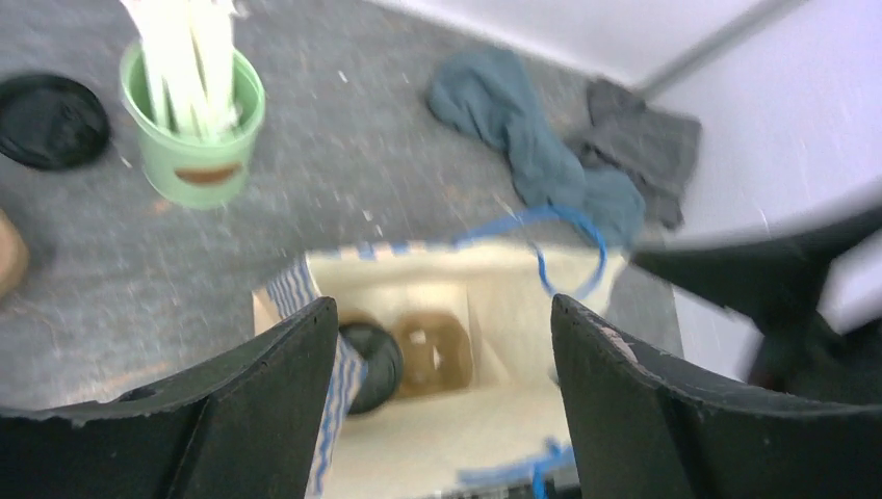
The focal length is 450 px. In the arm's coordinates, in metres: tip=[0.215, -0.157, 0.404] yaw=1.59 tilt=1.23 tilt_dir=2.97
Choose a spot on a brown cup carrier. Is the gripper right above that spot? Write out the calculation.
Brown cup carrier: pixel (430, 335)
Spot straight below the gripper: (268, 365)
Gap right in the image ≈ 0.191 m
Gap up in the image ≈ 0.041 m
Image right, in the arm's axes = (cos(yaw), sin(yaw)) = (cos(1.59), sin(1.59)) = (-0.019, 1.000)
Image up, in the arm's axes = (-sin(yaw), cos(yaw)) = (-1.000, -0.019)
Move = gap right * image right + gap up * image up = 0.191 * (-0.019, 1.000) + 0.041 * (-1.000, -0.019) = (-0.045, 0.190) m
Target = tip + move = (0.215, -0.157) + (-0.045, 0.190) = (0.170, 0.033) m
Distance to move = sqrt((-0.045)^2 + 0.190^2) = 0.195 m
Lined up (within 0.02 m)? 0.195 >= 0.02, so no
